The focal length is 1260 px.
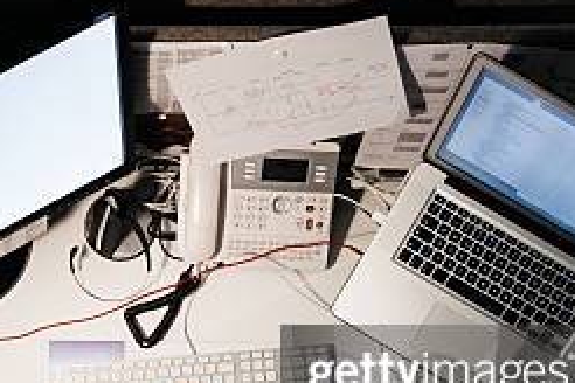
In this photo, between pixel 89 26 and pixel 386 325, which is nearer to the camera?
pixel 89 26

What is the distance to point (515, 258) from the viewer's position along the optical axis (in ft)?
5.25

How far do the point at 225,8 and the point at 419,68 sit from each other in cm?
23

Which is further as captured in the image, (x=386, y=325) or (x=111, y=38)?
(x=386, y=325)

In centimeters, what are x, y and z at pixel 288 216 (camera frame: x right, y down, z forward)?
(0, 3, 162)

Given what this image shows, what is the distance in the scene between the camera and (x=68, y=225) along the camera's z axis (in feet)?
5.44

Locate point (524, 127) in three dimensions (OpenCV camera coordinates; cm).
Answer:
(27, -7, 149)

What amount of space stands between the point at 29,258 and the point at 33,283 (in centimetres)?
4

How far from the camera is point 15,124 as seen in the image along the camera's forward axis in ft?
4.35

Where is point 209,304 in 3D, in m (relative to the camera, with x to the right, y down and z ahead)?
(-0.10, 0.15, 1.67)

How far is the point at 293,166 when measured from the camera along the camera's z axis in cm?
160

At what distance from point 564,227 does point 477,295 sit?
137 mm

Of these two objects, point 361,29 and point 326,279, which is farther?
point 326,279

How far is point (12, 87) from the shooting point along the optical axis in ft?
4.19

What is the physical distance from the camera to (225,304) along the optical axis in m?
1.67

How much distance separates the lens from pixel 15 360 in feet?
5.29

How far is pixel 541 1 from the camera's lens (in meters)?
1.41

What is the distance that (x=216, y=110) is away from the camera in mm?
1459

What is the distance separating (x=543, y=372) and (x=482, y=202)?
0.24m

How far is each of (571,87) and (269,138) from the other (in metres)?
0.35

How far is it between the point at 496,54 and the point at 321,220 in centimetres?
33
